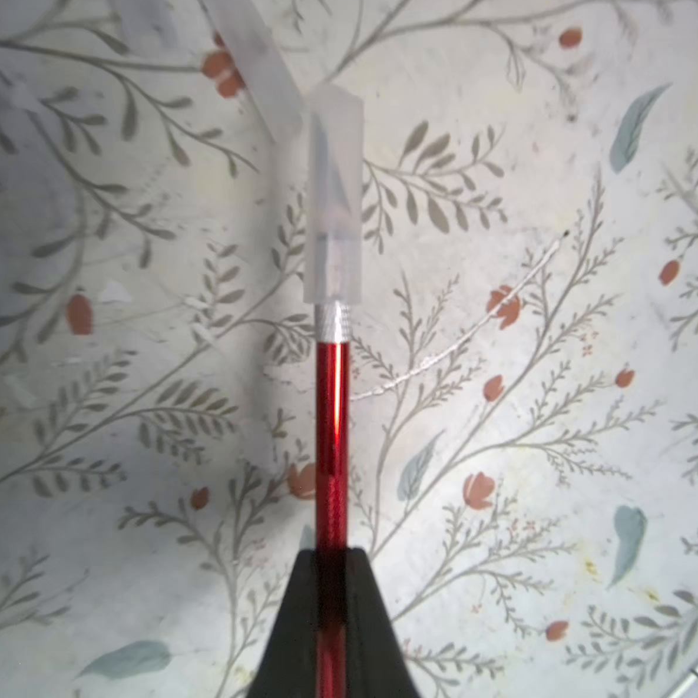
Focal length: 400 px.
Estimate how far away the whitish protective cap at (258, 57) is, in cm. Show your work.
Physical size ~ 1.2 cm
Edges: (237, 69), (276, 48)
Apparent size = sqrt((276 - 237)**2 + (69 - 48)**2) = 44 px
Distance = focal length * physical size / apparent size = 400 * 1.2 / 44 = 10.9 cm
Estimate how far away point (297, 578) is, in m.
0.08
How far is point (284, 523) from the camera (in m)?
0.12
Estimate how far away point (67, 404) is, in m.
0.11
